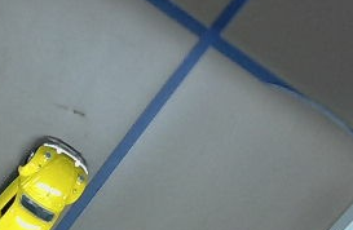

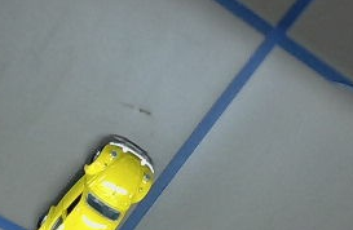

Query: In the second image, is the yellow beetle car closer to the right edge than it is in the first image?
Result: Yes.
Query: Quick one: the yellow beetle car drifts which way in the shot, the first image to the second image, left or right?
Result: Right.
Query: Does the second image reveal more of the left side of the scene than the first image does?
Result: Yes.
